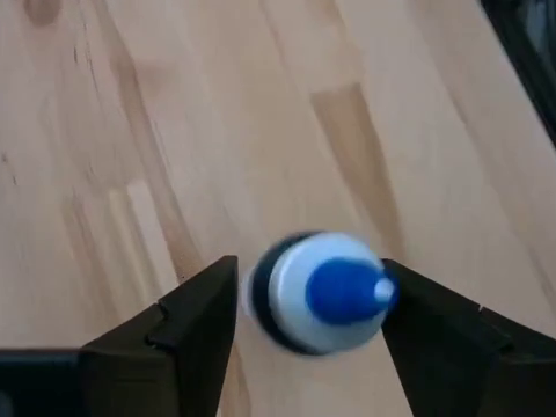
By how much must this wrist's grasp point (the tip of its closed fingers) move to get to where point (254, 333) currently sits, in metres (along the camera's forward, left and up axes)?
(0.063, 0.022, -0.037)

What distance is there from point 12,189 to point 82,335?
74 millimetres

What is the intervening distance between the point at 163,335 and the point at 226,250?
0.118 m

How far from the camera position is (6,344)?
15.6cm

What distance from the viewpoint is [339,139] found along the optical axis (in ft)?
0.661

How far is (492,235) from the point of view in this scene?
204 millimetres

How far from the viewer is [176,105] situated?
19.1 cm

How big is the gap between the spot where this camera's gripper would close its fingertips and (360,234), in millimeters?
88

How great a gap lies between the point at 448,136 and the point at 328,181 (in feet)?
0.257

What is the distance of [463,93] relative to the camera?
0.725 feet

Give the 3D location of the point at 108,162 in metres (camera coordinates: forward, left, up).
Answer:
(0.180, 0.081, 0.022)

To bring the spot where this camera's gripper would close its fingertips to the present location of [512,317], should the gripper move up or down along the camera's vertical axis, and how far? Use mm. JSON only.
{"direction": "down", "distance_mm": 37}

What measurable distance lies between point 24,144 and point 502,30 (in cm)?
27.9

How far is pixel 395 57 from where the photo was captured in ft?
0.718

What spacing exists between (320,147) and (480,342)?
14.9 centimetres

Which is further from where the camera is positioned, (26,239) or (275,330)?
(26,239)

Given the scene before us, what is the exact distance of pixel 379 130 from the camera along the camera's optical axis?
0.207 m

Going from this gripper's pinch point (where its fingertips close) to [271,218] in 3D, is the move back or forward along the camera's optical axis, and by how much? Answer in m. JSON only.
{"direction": "forward", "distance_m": 0.077}

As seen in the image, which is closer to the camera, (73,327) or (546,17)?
(73,327)

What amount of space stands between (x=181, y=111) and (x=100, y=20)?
0.066m

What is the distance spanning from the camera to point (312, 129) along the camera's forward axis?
200 mm

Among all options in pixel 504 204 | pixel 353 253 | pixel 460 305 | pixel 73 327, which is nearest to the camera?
pixel 460 305

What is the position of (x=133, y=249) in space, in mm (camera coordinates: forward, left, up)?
(173, 66, -19)

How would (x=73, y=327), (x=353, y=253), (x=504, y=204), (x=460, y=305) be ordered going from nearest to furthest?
1. (x=460, y=305)
2. (x=353, y=253)
3. (x=73, y=327)
4. (x=504, y=204)

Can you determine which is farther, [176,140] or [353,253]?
[176,140]

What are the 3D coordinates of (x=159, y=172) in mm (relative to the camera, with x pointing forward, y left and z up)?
(182, 58, 18)

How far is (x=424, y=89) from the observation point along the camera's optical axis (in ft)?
0.712
